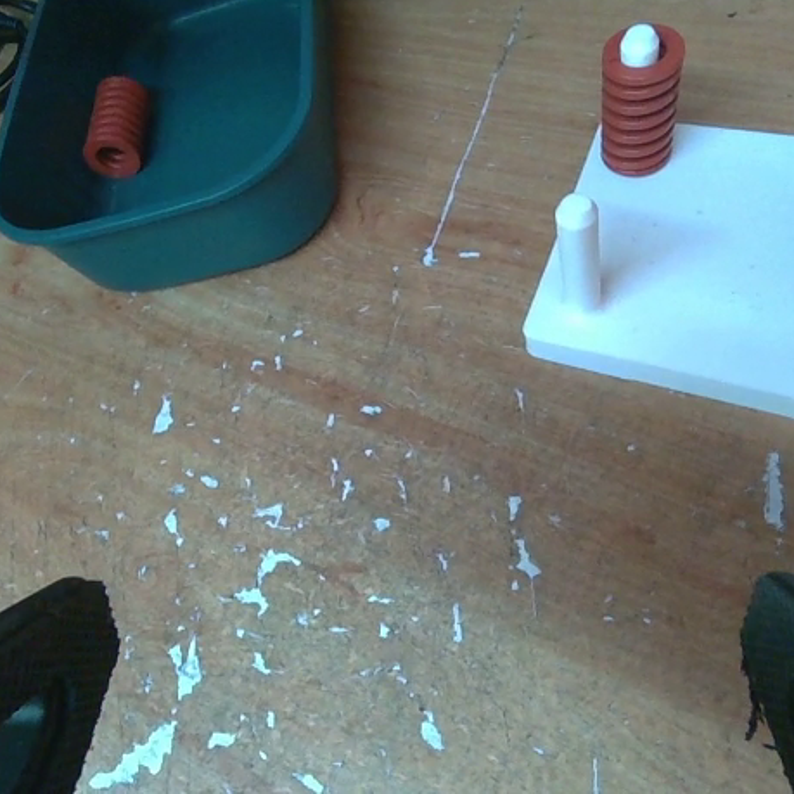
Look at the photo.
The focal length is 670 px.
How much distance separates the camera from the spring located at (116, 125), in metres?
0.371 metres
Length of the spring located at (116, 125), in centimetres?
6.0 centimetres
